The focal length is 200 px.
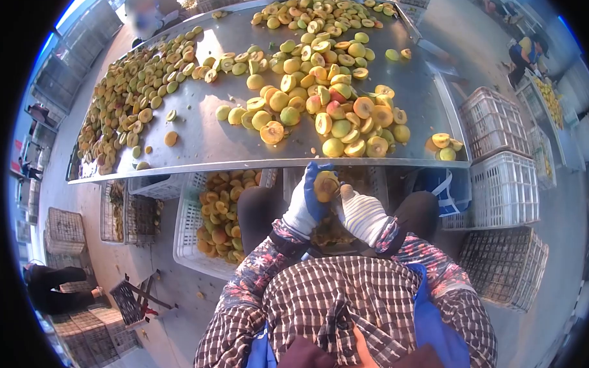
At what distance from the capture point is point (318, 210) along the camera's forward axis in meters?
0.400

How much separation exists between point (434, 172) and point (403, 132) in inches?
11.53

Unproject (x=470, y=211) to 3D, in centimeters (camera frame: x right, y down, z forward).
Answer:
(78.2, 11.9, 61.2)

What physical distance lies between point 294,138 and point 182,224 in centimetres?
57.1

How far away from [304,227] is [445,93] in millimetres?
729

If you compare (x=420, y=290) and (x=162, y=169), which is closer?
(x=420, y=290)

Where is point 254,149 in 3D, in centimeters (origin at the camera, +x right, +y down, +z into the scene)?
(-12.0, -10.3, 58.4)

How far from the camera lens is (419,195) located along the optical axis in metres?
0.445

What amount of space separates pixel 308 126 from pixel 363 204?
1.046 feet

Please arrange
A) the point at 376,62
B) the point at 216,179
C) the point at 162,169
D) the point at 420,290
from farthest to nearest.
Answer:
the point at 216,179, the point at 376,62, the point at 162,169, the point at 420,290

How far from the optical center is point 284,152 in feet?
1.856

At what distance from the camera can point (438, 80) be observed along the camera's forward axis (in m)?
0.565

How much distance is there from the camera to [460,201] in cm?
60.6

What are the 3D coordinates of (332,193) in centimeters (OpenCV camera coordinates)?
(7.9, 2.1, 41.1)

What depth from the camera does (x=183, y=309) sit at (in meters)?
0.877

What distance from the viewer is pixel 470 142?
595 millimetres

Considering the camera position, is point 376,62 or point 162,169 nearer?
point 162,169

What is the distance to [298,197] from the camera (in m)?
0.386

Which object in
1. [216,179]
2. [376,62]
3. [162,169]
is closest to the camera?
[162,169]

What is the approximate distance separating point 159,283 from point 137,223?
1.317 feet

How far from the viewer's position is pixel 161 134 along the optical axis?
2.127 ft

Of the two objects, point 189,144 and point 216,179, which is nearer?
point 189,144

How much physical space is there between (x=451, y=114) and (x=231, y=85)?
843 millimetres
